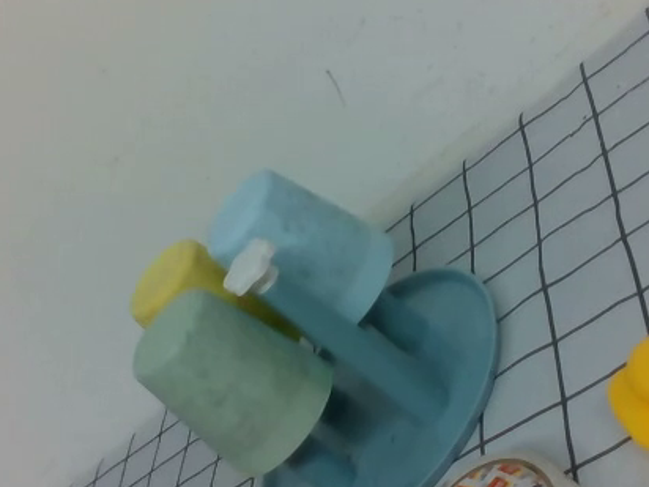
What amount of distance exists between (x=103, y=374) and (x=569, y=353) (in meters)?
0.47

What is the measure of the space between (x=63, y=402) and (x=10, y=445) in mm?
80

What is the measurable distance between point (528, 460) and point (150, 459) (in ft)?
1.40

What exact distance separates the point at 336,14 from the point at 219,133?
4.63 inches

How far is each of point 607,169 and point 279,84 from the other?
0.23m

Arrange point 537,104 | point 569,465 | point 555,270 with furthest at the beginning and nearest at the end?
point 537,104, point 555,270, point 569,465

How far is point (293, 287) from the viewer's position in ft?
1.58

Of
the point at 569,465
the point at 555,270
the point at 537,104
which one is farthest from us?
the point at 537,104

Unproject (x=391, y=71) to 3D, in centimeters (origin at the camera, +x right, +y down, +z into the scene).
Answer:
(4.4, -11.4, 64.7)

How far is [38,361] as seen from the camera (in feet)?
2.64

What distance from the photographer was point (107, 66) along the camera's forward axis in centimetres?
64.4

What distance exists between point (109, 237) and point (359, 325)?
254 millimetres

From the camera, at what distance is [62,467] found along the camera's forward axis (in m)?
0.88

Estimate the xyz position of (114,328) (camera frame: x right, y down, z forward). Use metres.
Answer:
(-0.174, 0.070, 0.781)

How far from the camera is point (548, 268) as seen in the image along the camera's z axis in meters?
0.53

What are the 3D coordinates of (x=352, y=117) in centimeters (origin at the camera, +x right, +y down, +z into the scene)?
(1.9, -8.7, 66.7)

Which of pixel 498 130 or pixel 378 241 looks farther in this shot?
pixel 498 130

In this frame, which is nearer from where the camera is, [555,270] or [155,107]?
[555,270]

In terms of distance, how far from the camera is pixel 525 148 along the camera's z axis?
623 mm

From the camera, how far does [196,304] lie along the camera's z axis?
0.48 m

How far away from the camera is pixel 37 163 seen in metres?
0.69

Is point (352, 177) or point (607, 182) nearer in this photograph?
point (607, 182)

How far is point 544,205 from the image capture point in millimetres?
569
